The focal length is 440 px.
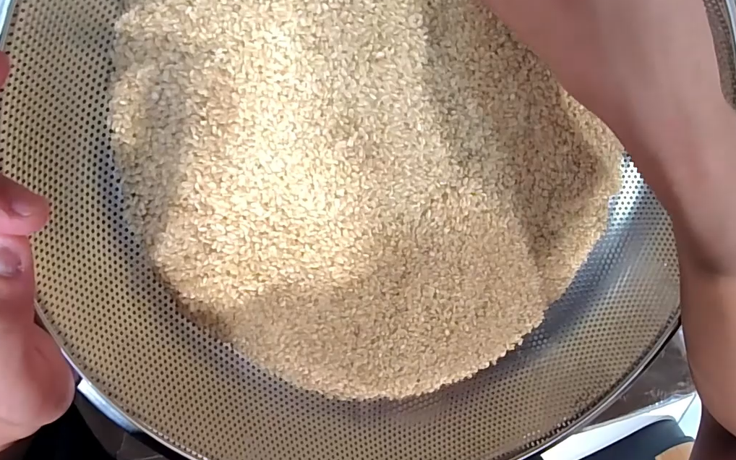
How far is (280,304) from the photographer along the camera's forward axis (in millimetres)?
250

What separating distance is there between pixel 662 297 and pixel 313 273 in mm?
228

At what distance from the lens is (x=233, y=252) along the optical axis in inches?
9.12

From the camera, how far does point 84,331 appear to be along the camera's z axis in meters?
0.164

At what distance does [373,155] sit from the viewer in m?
0.237

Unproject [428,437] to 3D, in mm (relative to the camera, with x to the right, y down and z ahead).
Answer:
(41, 130, 258)

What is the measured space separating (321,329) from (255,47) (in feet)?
0.539

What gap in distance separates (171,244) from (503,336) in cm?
21.9

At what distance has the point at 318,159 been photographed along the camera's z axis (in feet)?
0.768

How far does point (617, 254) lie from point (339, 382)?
20.9cm

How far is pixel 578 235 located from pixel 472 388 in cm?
12.7

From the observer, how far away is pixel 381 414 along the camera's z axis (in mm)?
271

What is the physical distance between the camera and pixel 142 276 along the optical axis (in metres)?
0.214

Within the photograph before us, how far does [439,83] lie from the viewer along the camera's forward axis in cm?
23.2

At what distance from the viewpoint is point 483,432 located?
256 mm

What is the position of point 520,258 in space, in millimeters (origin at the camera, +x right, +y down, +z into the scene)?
(100, 17, 275)

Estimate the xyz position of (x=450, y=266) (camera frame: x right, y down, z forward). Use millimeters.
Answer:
(51, 22, 268)

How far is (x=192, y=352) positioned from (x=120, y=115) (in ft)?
0.441
